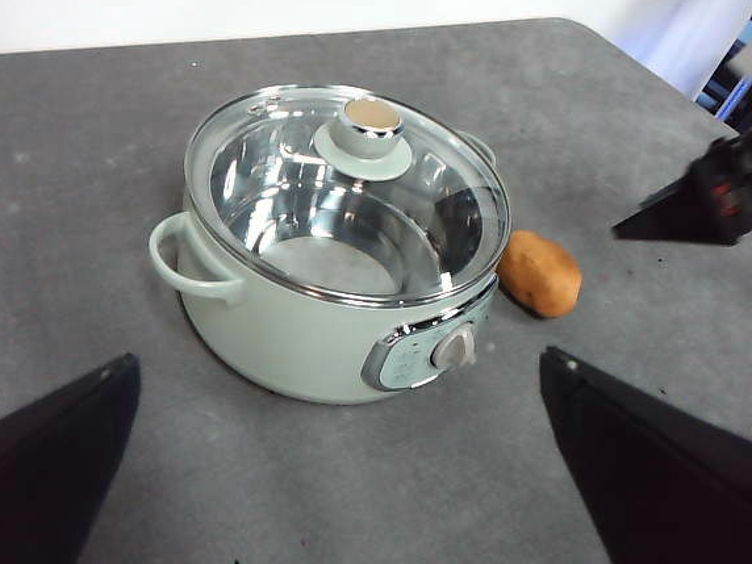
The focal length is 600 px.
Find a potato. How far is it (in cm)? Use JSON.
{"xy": [539, 274], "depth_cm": 54.4}
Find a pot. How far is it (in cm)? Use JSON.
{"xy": [341, 229], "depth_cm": 56.5}
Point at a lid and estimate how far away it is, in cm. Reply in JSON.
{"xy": [345, 195], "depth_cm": 54.2}
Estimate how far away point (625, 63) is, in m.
1.025
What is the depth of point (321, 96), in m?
0.508
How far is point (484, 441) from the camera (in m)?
0.464
